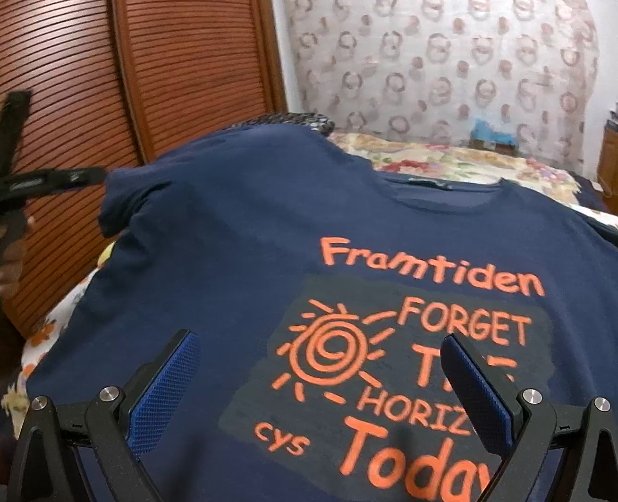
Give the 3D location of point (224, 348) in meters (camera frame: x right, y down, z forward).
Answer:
(-0.059, 0.067, 0.188)

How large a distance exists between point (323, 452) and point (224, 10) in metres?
1.34

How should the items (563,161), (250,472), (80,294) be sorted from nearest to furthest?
(250,472) → (80,294) → (563,161)

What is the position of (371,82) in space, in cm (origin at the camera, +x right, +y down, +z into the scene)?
(44.0, -121.9, 181.6)

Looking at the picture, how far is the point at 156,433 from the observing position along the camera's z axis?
0.07 metres

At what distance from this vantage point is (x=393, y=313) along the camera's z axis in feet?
0.63

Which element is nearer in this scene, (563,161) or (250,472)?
(250,472)

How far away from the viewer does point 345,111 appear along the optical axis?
204.6 centimetres

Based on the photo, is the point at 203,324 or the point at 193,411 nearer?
the point at 193,411

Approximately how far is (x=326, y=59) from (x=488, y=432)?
2.34 meters

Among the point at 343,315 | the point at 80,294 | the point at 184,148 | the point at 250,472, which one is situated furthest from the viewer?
the point at 184,148

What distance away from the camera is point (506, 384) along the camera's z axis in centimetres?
6.6

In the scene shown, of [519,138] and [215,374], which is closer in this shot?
[215,374]

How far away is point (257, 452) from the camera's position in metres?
0.13

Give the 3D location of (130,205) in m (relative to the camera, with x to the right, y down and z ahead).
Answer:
(-0.180, -0.046, 0.251)

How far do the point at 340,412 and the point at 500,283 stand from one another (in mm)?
155

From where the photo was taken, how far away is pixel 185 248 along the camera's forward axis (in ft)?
0.81

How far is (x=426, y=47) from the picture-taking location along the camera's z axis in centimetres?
148.9

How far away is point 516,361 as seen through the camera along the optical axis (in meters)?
0.14

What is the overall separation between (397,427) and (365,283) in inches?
4.55

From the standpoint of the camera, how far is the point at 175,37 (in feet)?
2.36

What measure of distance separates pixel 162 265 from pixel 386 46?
208.9 cm

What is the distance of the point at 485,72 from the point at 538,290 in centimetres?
198.0
